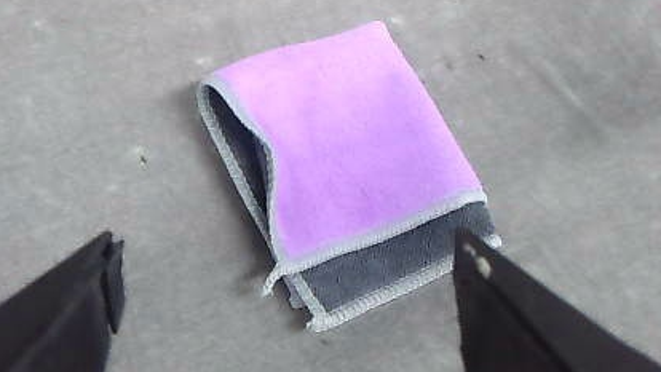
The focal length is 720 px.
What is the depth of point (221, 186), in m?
0.360
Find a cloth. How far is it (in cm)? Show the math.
Position in the image: (352, 173)
Edge pixels: (302, 44), (395, 296)
Size in pixels = sqrt((395 - 302)^2 + (296 - 44)^2) = 269 px
Real size: about 13.5 cm
Depth = focal length * real size / size in pixels = 720 * 13.5 / 269 = 36.1 cm
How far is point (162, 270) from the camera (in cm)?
32.9
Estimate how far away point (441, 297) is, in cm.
35.1
